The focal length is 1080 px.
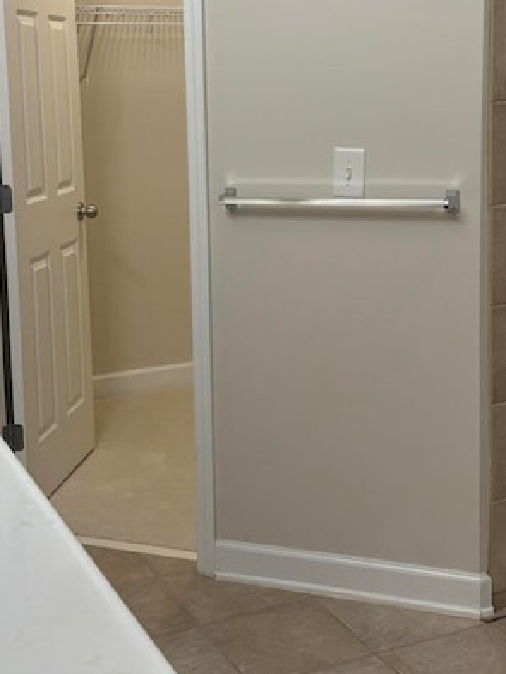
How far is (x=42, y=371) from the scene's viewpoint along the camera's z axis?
3.47 meters

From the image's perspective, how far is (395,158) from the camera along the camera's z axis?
8.58ft

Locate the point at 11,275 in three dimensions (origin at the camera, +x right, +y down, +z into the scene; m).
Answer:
(-0.72, -0.19, 3.22)

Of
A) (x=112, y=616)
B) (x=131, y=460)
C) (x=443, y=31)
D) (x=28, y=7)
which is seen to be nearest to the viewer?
(x=112, y=616)

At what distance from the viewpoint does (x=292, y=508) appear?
294cm

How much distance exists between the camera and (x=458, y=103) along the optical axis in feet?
8.28

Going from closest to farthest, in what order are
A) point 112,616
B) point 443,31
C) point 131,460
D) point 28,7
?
1. point 112,616
2. point 443,31
3. point 28,7
4. point 131,460

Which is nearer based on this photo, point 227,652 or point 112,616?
point 112,616

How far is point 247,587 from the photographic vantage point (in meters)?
3.00

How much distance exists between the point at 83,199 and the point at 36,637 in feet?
10.0

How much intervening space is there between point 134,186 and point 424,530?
2354 mm

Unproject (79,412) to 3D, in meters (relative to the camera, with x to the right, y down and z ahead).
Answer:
(-0.62, 0.26, 3.90)

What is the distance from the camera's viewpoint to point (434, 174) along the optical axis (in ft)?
8.48

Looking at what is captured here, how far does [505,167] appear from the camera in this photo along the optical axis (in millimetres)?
2579

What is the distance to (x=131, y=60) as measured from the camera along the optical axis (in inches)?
177

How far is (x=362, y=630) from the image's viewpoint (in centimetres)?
275

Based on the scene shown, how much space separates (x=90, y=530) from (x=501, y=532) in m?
1.29

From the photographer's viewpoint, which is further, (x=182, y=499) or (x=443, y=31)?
(x=182, y=499)

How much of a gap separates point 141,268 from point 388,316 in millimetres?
2191

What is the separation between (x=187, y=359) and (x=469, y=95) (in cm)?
263

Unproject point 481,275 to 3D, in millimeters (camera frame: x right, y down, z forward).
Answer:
(556, -151, 2602)

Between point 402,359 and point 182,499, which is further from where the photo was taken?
point 182,499

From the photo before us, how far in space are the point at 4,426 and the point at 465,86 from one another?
172 centimetres
